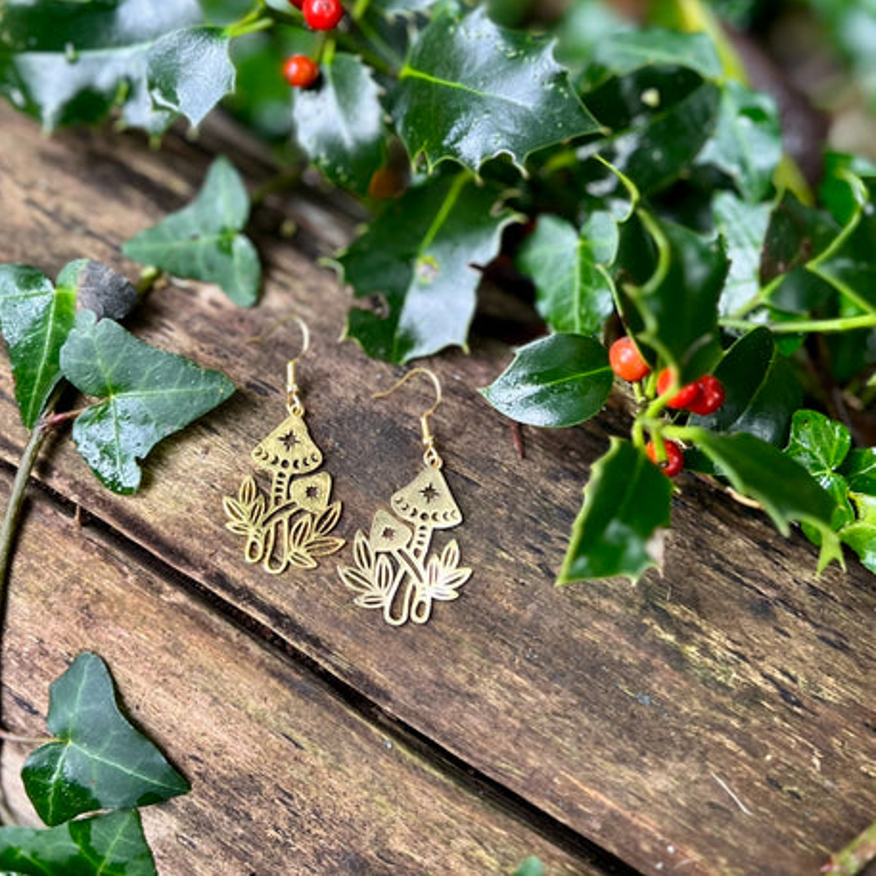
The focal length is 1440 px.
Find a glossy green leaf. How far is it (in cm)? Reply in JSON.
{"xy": [106, 54], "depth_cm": 31.0}
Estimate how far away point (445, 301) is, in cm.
30.0
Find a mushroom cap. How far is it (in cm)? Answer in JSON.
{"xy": [428, 501], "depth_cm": 27.8}
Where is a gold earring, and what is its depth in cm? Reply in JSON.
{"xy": [409, 539], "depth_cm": 27.4}
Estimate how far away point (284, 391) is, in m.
0.292
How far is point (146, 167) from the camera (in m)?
0.339
